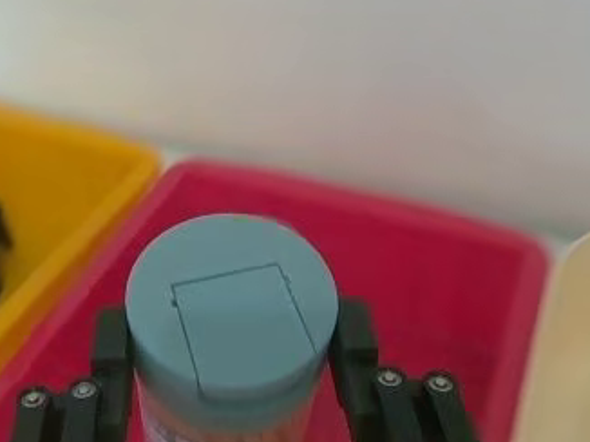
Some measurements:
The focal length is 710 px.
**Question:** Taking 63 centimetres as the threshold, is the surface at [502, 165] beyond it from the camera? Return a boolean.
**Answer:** False

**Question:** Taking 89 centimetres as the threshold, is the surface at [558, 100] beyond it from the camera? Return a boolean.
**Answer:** False

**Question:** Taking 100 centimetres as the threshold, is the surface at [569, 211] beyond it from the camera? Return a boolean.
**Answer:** False

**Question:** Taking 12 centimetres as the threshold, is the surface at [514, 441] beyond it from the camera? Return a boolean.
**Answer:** True

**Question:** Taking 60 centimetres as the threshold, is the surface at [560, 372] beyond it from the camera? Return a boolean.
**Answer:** False

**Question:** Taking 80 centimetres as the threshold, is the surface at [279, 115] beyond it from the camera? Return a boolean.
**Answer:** False

